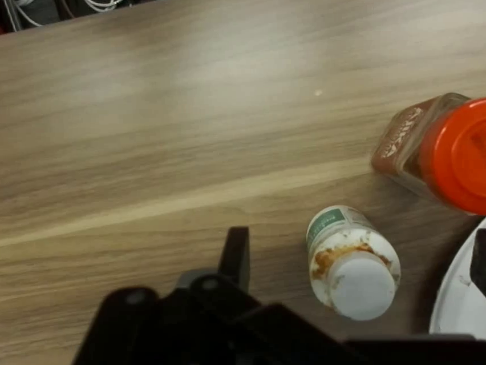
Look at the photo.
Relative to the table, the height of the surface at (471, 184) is one hundred eight millimetres.
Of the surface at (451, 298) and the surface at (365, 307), the surface at (451, 298) is lower.
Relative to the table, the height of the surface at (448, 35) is zero millimetres.
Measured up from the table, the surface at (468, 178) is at one hundred eight millimetres.
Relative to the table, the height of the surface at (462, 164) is one hundred eight millimetres.
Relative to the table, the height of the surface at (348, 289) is ninety-five millimetres.
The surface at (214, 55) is zero millimetres above the table.
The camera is two hundred sixty-two millimetres above the table.
